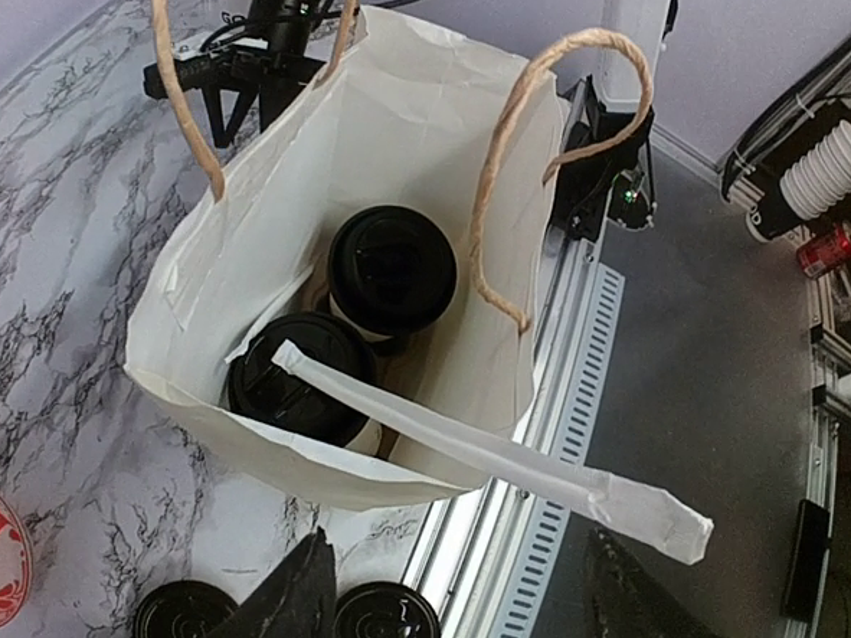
Q: Which way is the bag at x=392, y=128 from the fingertips, left or right, and how far, in millimeters? Use a full sentence.
A: The left-right offset of the bag with respect to the end effector is 40 millimetres to the left.
Q: Along the approach direction, how far must the gripper still advance to reach the bag, in millimeters? Use a full sentence.
A: The axial distance from the jaws to the bag is 246 millimetres.
Q: Gripper vs the bag in the camera picture: move up or move down to point straight at it? Use a full sentence.
A: Aiming the end effector at the bag requires, in the camera image, a move up.
